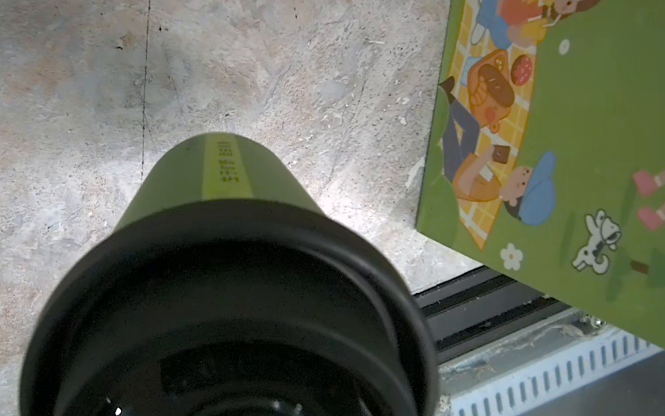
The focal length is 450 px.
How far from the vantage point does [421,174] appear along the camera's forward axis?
344 millimetres

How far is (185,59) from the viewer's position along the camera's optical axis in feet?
0.85

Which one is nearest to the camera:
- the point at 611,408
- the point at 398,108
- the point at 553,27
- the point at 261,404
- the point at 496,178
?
the point at 261,404

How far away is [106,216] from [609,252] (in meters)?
0.26

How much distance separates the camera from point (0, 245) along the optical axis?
0.24 metres

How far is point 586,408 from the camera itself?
452mm

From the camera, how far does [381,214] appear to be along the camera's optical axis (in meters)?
0.34

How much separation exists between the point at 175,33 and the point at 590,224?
9.19 inches

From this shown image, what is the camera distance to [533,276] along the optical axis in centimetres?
26.5

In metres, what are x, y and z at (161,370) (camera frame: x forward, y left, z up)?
(0.070, 0.028, -0.025)

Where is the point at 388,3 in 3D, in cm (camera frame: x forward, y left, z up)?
(30.7, -3.4, 12.7)

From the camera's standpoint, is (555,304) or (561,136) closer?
(561,136)

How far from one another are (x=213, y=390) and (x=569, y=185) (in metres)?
0.22

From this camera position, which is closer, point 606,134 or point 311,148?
point 606,134

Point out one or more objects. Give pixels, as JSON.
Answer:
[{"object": "black lid", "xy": [229, 327]}]

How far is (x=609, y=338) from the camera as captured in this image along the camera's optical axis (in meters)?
0.44

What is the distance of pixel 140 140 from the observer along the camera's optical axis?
0.848 feet

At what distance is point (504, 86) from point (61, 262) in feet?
0.93
